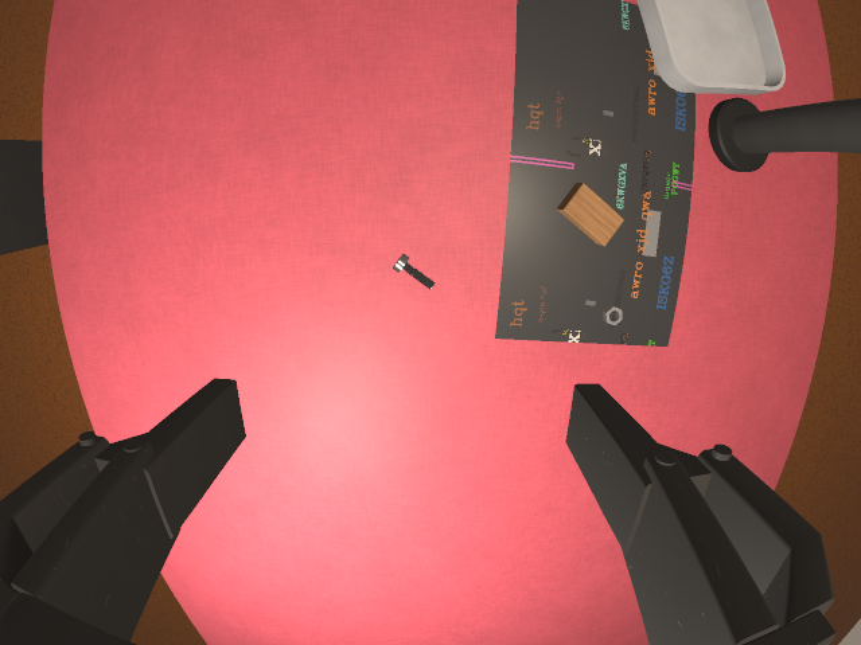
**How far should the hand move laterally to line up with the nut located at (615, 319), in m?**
Right by 0.214 m.

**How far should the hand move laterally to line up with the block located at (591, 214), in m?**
Right by 0.166 m.

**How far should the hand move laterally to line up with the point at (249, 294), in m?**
Left by 0.193 m.

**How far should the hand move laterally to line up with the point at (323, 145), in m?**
Left by 0.101 m.

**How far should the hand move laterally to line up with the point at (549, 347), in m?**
Right by 0.140 m.

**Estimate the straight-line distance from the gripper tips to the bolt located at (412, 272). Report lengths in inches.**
12.3 in.

